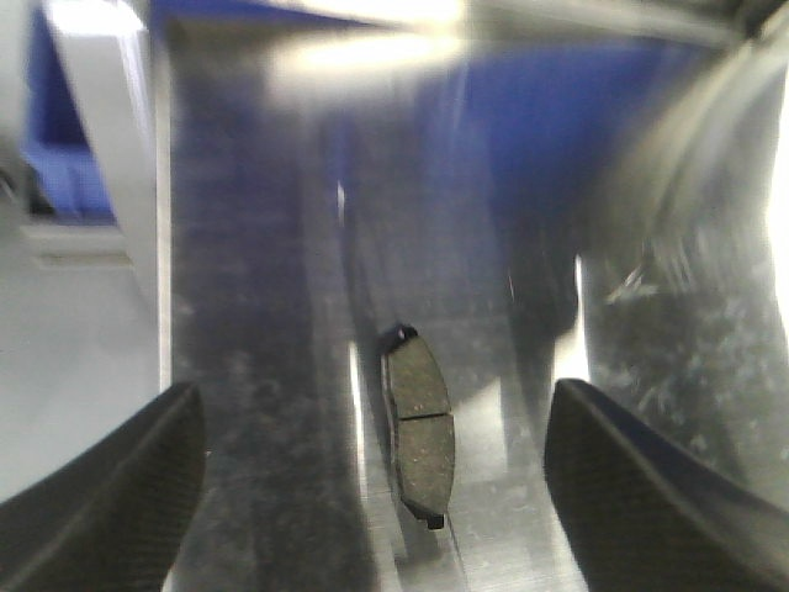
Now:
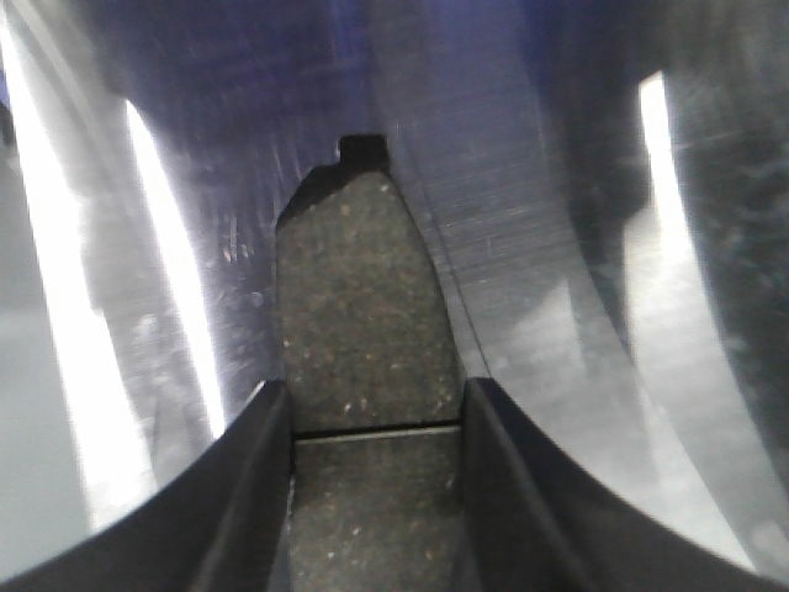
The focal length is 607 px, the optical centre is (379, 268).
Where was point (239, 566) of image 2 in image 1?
on the gripper
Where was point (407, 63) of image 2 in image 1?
[459, 183]
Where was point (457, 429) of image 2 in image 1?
on the gripper
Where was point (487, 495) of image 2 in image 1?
on the gripper
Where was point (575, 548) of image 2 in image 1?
on the gripper
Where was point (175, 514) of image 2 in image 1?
on the gripper
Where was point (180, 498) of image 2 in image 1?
on the gripper
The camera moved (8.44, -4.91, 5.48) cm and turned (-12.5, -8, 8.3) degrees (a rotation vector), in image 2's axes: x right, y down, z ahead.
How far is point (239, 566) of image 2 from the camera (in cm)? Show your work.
Match in image 1: it moves with the camera, so can't triangulate
Depth by eye ≈ 7.4 cm
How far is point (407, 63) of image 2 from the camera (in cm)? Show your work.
Match in image 1: (459, 183)
Lens distortion: small
Without the rotation = (459, 183) rotated by (12.5, 8, -8.3) degrees = (530, 19)
Parallax in x = 530 − 407 = 123 px
Pixels from centre = 530 − 379 = 151 px
Depth = (focal length × move right − pixels from centre × move ahead) / parallax = (607 × 8.44 − 151 × 5.48) / 123 = (5123.08 − 827.48) / 123 = 4295.6 / 123 = 34.9 cm
